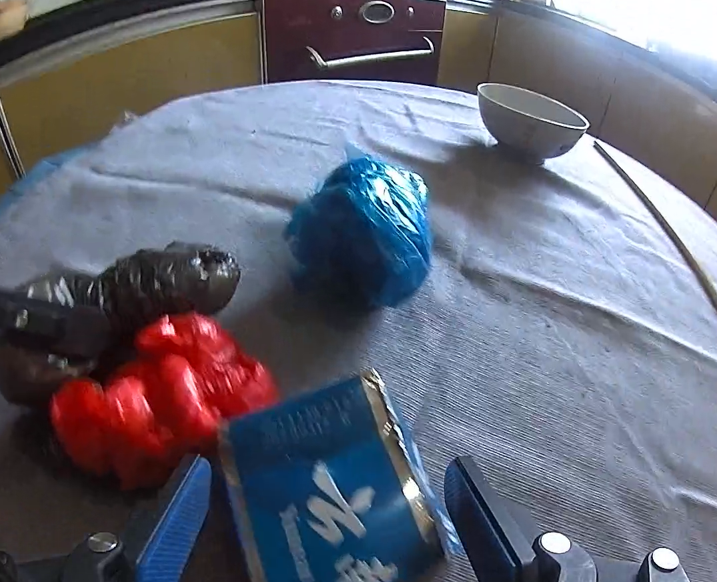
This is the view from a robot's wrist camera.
far object the blue carton seen at [338, 508] vs the point at [602, 549] ... the point at [602, 549]
far object the point at [620, 355] vs the point at [159, 141] ... the point at [159, 141]
far object the point at [313, 153] vs the point at [47, 303] ... the point at [313, 153]
far object the point at [613, 183] vs the point at [374, 344] ... the point at [613, 183]
true distance the point at [47, 303] to the blue carton seen at [338, 508] ... 12.2 cm
